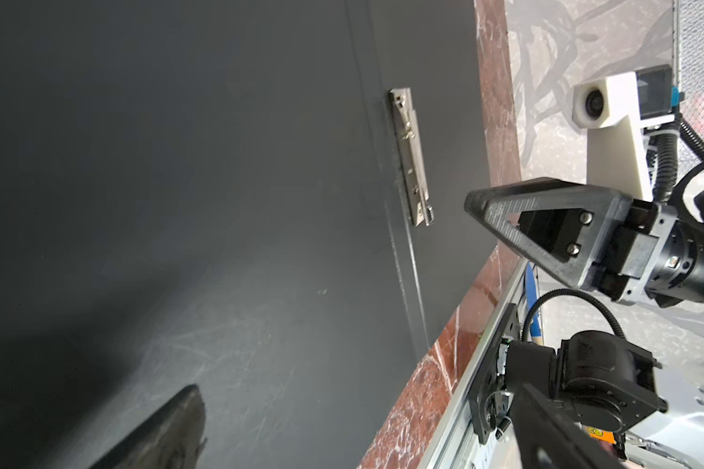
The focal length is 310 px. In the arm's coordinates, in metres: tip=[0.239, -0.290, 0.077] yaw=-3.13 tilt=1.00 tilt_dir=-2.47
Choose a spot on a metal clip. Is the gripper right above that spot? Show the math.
Metal clip: at (400, 96)
Where the gripper would land: (236, 357)
Gap right in the image ~ 0.120 m
Gap up in the image ~ 0.151 m
Image right, in the arm's axes = (cos(yaw), sin(yaw)) = (cos(-3.13), sin(-3.13)) = (-1.000, -0.012)
Image up, in the arm's axes = (-sin(yaw), cos(yaw)) = (0.012, -1.000)
Move = gap right * image right + gap up * image up = 0.120 * (-1.000, -0.012) + 0.151 * (0.012, -1.000) = (-0.118, -0.152) m
New position = tip + move = (0.239, -0.290) + (-0.118, -0.152) = (0.121, -0.442) m
Distance to move = sqrt((-0.118)**2 + (-0.152)**2) = 0.192 m
Lined up (within 0.02 m)? 0.192 >= 0.02, so no
